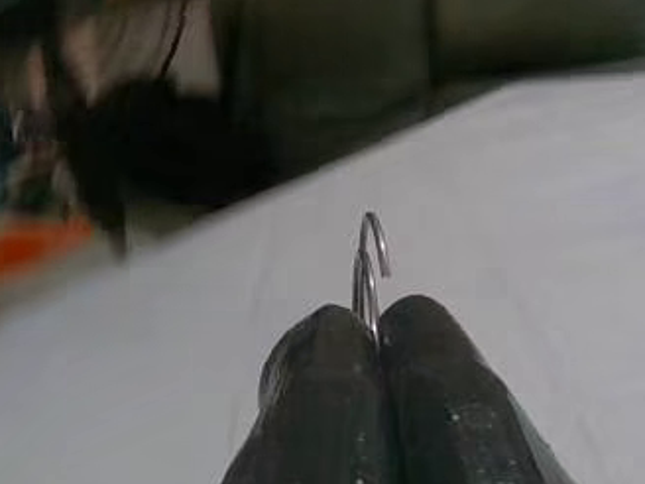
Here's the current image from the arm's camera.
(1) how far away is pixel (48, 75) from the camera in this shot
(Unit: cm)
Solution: 108
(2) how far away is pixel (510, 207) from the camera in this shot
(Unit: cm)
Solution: 45
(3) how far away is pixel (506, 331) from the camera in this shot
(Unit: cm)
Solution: 30
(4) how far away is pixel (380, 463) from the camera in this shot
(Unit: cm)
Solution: 7
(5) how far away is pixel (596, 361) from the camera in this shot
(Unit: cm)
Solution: 27
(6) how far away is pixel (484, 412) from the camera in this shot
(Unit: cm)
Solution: 7
